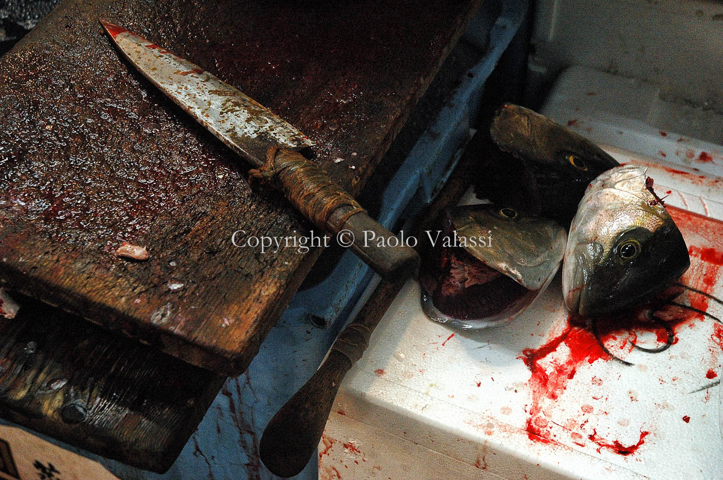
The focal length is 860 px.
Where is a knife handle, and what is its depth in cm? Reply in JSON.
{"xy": [338, 213], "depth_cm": 59.6}
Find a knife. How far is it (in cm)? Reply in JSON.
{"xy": [270, 152], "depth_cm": 62.2}
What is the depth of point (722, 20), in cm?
89.7
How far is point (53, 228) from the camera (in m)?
0.597
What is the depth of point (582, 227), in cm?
74.5
